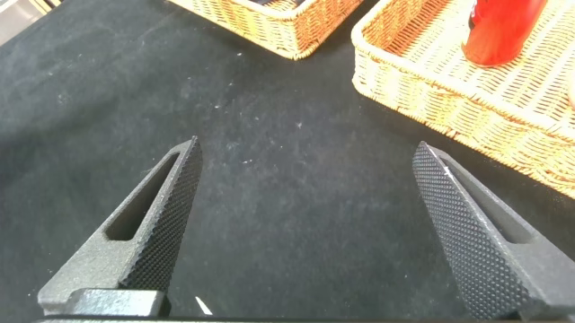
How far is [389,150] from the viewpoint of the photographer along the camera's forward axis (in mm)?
294

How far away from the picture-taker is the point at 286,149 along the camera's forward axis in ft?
1.05

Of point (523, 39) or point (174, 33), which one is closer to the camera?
point (523, 39)

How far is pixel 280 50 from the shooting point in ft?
1.27

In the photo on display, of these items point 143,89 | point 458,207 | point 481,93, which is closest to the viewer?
point 458,207

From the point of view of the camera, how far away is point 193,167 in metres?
0.12

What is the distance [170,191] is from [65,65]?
22.13 inches

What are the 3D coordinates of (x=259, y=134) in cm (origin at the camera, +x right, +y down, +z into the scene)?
(-3.0, -3.5, 34.0)

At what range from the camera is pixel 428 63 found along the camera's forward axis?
328 mm

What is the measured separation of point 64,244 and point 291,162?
277mm

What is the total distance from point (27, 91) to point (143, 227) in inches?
23.14

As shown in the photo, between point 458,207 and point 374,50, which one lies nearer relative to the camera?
point 458,207

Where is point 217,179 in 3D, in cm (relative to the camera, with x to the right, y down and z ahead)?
(-7.5, 1.7, 32.4)

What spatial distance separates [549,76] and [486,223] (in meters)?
0.31

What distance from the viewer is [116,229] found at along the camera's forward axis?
8.4 cm

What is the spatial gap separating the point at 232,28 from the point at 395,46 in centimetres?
24.0

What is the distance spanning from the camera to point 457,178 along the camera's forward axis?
0.10 m

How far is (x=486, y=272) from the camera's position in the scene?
0.08 metres

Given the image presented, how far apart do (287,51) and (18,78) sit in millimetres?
501

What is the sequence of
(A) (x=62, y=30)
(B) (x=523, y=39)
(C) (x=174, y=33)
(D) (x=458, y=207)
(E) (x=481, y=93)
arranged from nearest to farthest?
(D) (x=458, y=207)
(E) (x=481, y=93)
(B) (x=523, y=39)
(C) (x=174, y=33)
(A) (x=62, y=30)

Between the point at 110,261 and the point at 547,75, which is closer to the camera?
the point at 110,261

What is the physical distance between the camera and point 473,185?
97 mm

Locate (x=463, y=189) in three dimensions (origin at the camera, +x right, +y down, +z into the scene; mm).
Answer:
(58, 8, 95)
